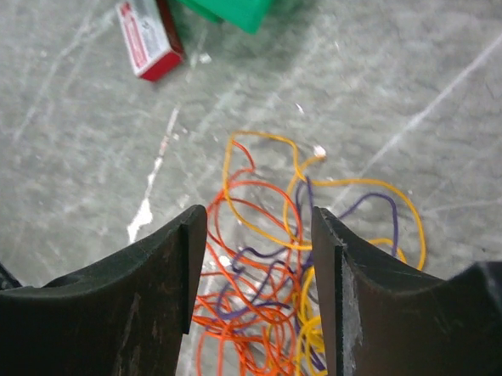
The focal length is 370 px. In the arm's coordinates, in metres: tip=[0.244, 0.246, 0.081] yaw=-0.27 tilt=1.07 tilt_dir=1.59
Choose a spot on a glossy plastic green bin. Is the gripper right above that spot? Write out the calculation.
Glossy plastic green bin: pixel (234, 2)
Going straight down, the gripper lands at: (322, 217)
Gap right in the picture ≈ -0.033 m
Gap up in the picture ≈ 0.119 m
Picture right, in the arm's axes = (cos(yaw), sin(yaw)) = (cos(-0.27), sin(-0.27)) = (0.964, -0.267)
Picture up, in the arm's axes = (-sin(yaw), cos(yaw)) = (0.267, 0.964)
Move = gap right · picture right + gap up · picture up = -0.033 · (0.964, -0.267) + 0.119 · (0.267, 0.964) = (0.000, 0.124) m
New position = tip + move = (0.244, 0.246) + (0.000, 0.124) = (0.244, 0.370) m
Length of the move = √(0.000² + 0.124²) = 0.124 m
Lined up (within 0.02 m)? 0.124 ≥ 0.02, so no
